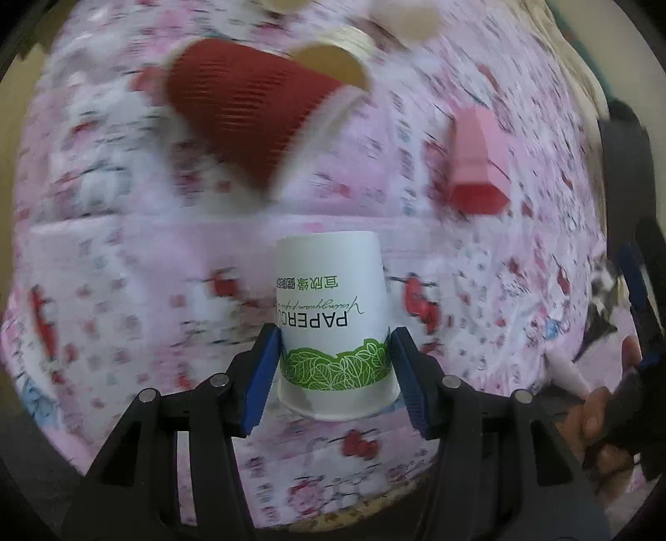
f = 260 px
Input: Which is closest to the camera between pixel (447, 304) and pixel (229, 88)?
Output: pixel (229, 88)
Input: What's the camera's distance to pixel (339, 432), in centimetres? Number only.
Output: 18.6
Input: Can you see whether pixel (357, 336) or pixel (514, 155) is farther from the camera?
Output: pixel (514, 155)
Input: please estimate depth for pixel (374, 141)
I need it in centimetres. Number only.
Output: 20.6
